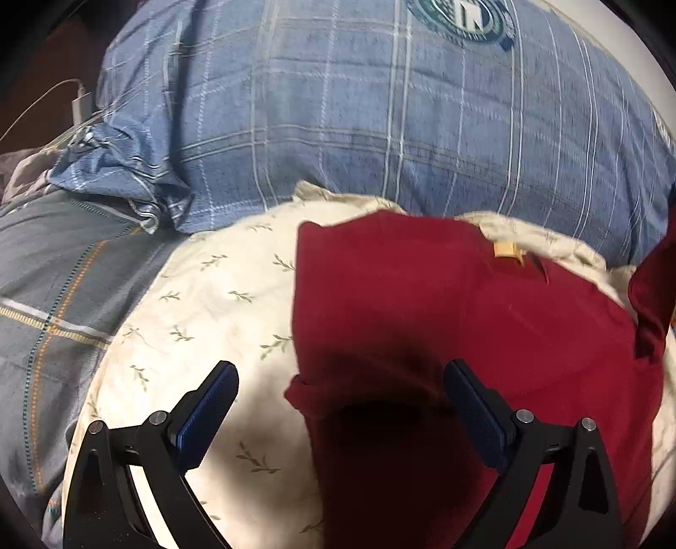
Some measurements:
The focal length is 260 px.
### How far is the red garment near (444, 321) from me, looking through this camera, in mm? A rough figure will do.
Close to 182 millimeters.

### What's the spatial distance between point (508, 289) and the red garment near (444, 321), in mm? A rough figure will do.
It comes to 104 millimeters.

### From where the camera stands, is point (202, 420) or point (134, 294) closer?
Looks like point (202, 420).

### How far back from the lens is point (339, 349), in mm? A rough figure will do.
About 153 millimeters from the camera.

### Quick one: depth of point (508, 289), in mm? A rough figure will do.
Approximately 225 millimeters.

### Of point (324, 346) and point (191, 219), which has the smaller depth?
Closer: point (324, 346)

